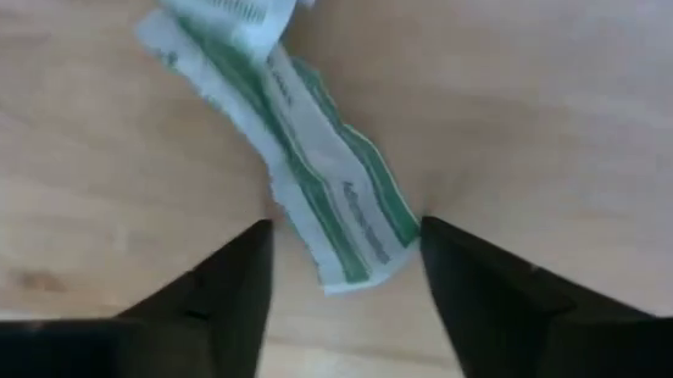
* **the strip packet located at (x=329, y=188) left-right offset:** 0.005 m left
